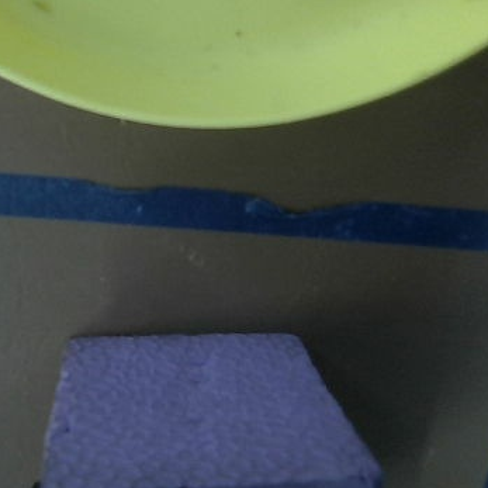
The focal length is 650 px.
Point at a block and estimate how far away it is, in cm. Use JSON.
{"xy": [208, 471], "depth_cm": 11.3}
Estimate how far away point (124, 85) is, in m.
0.131
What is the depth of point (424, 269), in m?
0.165
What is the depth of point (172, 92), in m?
0.132
